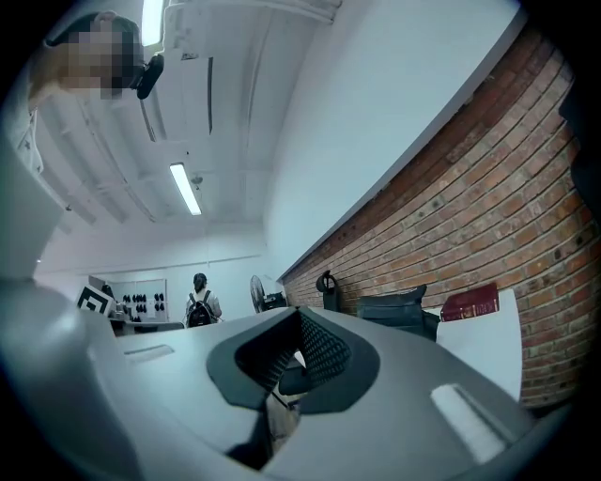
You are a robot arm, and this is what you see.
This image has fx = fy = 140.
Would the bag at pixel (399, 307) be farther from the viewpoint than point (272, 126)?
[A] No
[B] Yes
A

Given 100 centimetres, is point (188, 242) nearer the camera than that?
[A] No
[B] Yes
A

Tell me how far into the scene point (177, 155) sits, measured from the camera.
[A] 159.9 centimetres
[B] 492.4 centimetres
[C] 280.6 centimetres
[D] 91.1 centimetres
A

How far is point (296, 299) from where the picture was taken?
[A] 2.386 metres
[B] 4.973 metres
A

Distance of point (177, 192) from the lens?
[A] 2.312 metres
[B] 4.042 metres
A

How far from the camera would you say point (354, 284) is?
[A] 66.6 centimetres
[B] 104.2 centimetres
B

